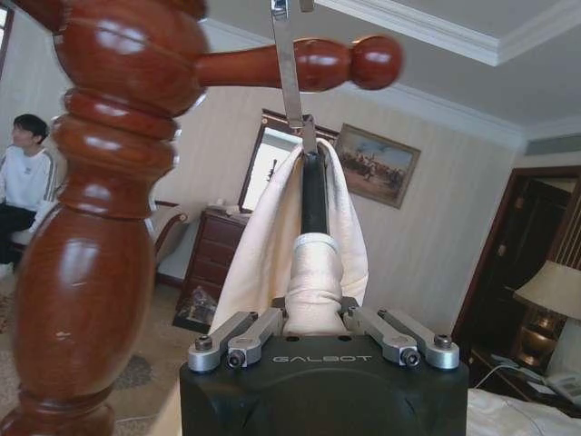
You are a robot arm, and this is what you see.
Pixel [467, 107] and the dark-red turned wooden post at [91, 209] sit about 3.8 metres from each other.
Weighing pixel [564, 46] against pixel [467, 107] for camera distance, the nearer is pixel [564, 46].
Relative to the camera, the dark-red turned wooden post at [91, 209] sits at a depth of 0.2 metres.
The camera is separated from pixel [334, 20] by 2.5 metres.
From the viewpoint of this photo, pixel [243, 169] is 3.4 metres away.
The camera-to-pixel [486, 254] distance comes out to 3.5 metres.
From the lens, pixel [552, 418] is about 1.6 metres away.
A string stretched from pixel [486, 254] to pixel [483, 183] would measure 0.7 metres.
